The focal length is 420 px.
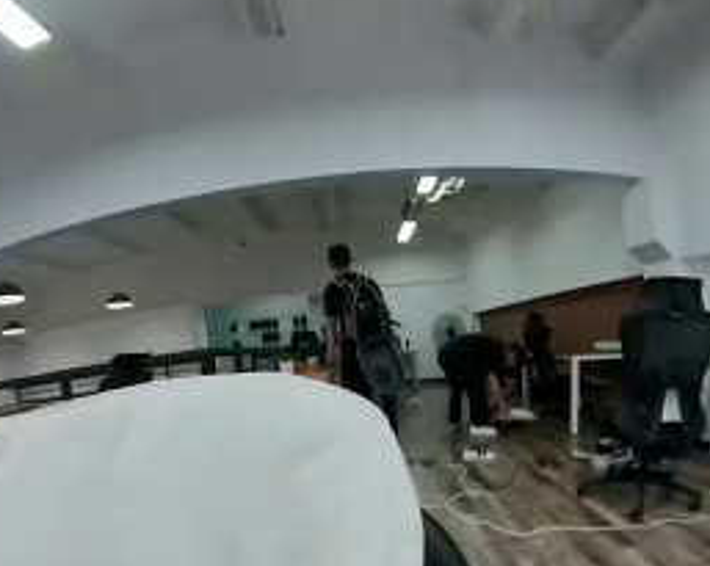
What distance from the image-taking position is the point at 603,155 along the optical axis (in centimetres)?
304.7

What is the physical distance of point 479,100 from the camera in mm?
3092

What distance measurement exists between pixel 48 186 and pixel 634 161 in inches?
174.39

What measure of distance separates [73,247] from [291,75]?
12.630 feet

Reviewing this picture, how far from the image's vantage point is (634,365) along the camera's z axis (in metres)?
1.758

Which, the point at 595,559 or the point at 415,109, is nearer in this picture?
the point at 595,559

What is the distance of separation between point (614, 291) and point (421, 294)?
2407 mm

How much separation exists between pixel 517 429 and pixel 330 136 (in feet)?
9.385

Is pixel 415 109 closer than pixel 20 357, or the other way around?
pixel 415 109

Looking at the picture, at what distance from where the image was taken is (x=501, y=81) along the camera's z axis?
3.113 metres

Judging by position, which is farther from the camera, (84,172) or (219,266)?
(219,266)

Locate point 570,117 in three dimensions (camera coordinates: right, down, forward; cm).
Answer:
(154.9, -129.3, 308.0)

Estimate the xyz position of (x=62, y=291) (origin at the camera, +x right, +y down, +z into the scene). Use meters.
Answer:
(-3.835, -0.140, 4.987)

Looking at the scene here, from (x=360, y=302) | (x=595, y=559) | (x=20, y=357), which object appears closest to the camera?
(x=595, y=559)

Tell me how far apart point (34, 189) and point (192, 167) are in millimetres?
1382

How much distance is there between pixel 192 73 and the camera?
3.122m

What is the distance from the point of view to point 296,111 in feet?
10.096

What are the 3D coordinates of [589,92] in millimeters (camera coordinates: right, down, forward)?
(1728, -1532, 3108)

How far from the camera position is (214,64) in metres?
3.129

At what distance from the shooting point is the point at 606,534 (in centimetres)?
147.2

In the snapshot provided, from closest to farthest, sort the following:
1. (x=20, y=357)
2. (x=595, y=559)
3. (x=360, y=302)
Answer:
1. (x=595, y=559)
2. (x=360, y=302)
3. (x=20, y=357)

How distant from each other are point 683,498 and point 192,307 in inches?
201.92

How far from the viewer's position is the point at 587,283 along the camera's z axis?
4.150 m
